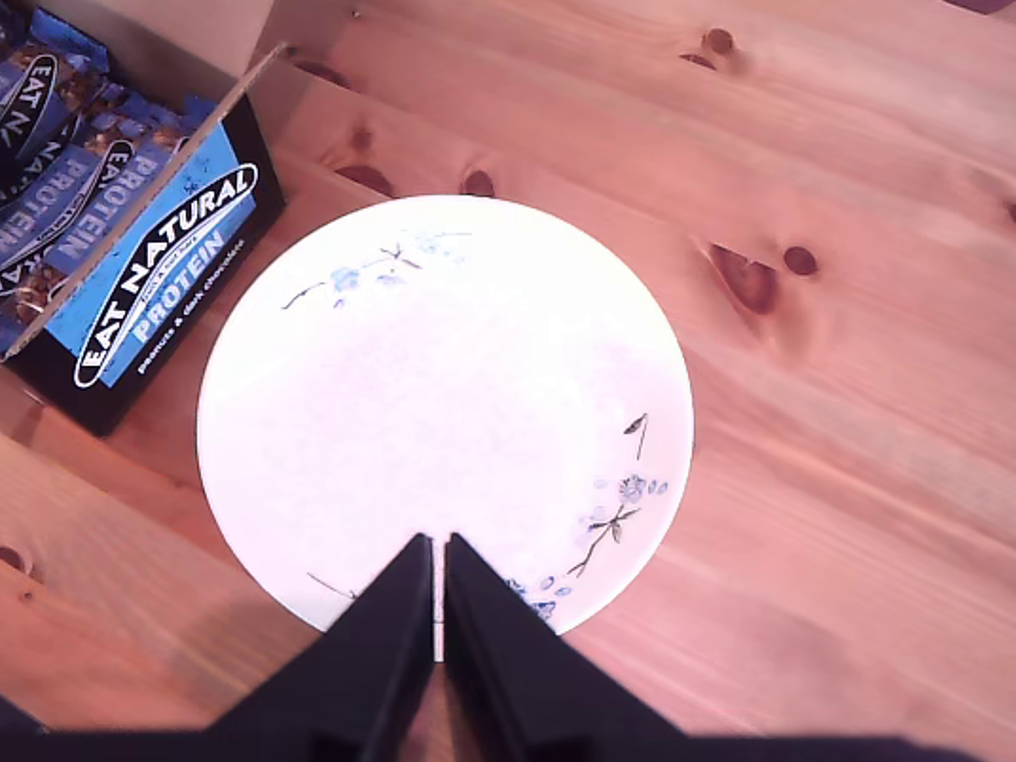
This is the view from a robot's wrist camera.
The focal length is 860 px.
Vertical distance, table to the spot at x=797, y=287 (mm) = 0
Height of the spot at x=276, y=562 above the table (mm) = 28
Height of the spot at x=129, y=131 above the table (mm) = 42
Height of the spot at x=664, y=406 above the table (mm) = 29
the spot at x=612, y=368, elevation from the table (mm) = 17
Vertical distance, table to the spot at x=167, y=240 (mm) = 63
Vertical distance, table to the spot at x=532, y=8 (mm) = 0
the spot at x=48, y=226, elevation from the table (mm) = 43
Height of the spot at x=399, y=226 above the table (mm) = 31
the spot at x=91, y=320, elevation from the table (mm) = 68
